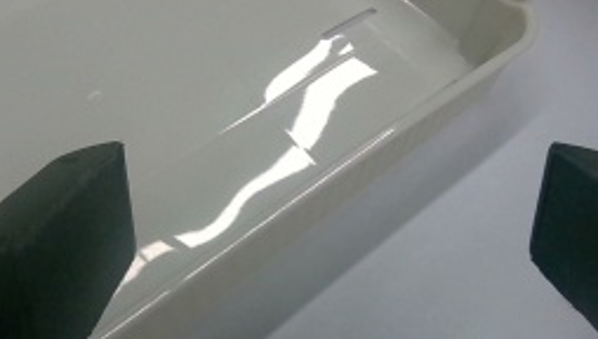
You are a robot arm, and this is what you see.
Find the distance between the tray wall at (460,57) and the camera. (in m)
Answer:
0.242 meters
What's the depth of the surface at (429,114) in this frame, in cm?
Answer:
18.1 centimeters
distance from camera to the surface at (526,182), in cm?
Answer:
21.2 centimeters
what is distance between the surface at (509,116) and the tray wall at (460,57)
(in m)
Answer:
0.037 meters
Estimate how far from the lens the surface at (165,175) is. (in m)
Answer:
0.194 meters
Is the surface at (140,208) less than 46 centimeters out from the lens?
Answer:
yes
